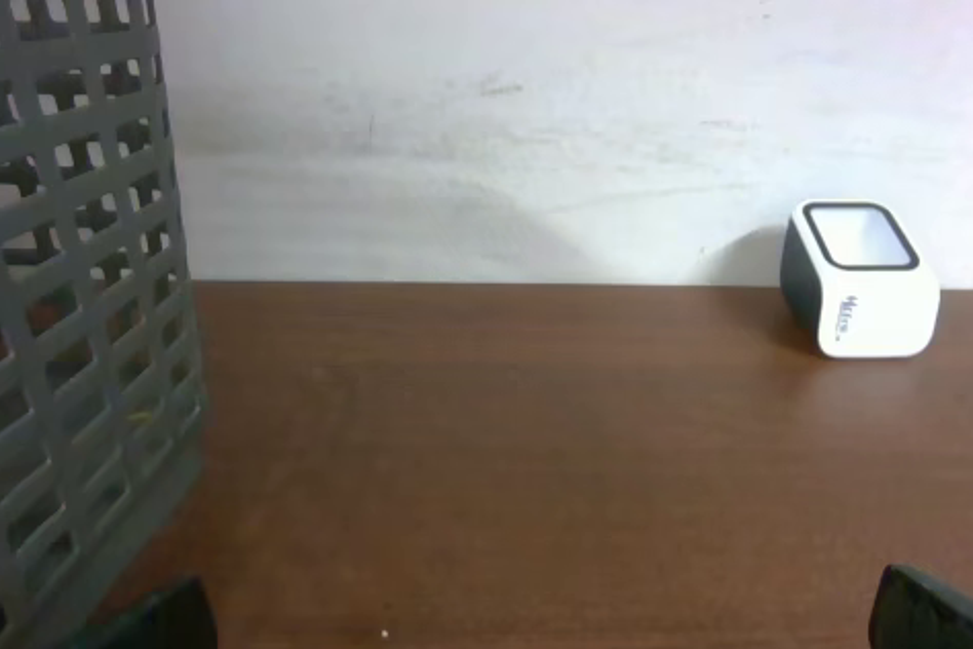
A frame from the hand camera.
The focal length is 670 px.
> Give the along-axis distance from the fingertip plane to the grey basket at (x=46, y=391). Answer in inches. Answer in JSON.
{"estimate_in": 5.8}
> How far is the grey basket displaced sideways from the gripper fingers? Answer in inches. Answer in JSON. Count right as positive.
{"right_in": -7.4}
